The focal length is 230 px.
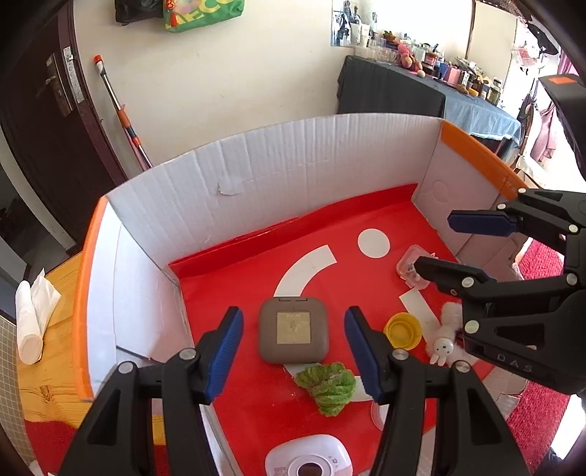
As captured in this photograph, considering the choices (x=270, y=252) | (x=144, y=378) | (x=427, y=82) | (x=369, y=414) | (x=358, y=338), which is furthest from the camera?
(x=427, y=82)

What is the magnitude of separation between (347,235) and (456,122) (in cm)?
90.3

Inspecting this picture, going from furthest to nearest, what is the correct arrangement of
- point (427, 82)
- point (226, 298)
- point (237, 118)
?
point (237, 118) → point (427, 82) → point (226, 298)

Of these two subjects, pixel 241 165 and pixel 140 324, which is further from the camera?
pixel 241 165

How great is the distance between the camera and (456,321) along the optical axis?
0.13 metres

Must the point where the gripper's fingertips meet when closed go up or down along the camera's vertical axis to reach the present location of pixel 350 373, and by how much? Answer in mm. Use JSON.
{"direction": "down", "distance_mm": 42}

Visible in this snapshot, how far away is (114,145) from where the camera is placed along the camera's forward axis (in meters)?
0.75

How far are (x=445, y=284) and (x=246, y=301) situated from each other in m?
0.14

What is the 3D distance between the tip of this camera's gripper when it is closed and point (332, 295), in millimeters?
55

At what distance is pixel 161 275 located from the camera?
0.16 m

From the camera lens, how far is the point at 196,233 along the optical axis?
0.15 metres

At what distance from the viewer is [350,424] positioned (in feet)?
0.39

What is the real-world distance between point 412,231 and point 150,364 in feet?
0.80

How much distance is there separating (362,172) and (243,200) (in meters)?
0.10

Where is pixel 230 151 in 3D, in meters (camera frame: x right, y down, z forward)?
(-0.038, -0.062, 0.121)

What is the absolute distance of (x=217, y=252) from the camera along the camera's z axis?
17.2 centimetres

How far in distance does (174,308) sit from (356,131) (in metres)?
0.19

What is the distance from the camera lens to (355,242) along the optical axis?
0.20 meters

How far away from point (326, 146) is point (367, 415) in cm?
19.3

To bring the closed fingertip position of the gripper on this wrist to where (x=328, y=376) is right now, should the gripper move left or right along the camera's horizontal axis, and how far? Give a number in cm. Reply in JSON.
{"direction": "right", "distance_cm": 2.2}

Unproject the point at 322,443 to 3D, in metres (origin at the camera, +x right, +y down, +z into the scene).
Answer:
(0.017, 0.111, 0.096)

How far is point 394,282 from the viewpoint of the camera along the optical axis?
18.0cm

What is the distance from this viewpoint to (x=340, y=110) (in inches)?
44.02

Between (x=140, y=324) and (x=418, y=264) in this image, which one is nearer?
(x=140, y=324)

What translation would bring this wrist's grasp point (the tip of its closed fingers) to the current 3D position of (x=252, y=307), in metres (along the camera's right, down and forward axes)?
(-0.032, 0.007, 0.040)

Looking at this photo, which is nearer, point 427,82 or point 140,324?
point 140,324

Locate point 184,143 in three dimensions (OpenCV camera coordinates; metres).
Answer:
(-0.575, -0.583, 0.980)
